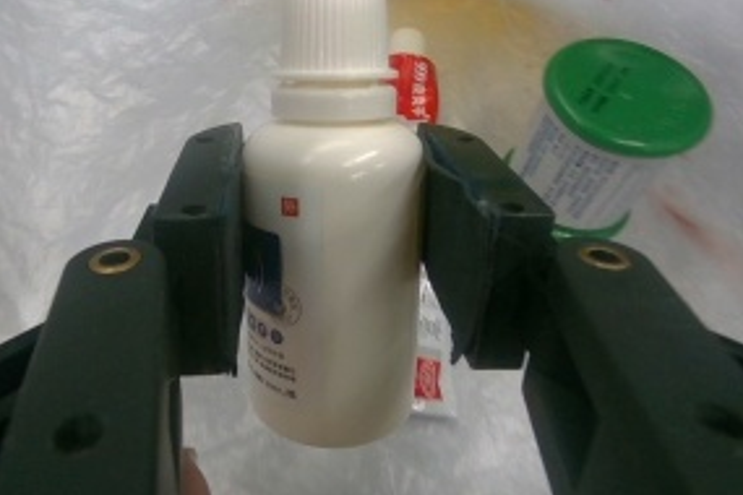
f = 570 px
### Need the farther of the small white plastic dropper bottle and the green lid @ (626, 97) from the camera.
the green lid

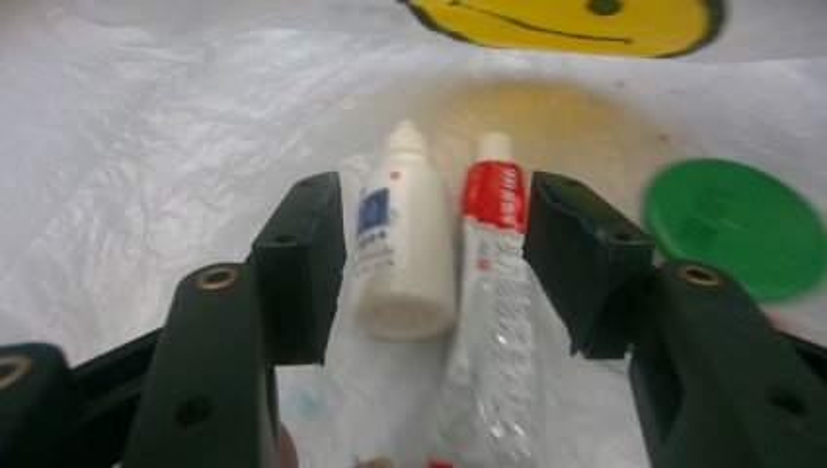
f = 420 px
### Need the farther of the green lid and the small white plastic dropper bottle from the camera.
the small white plastic dropper bottle

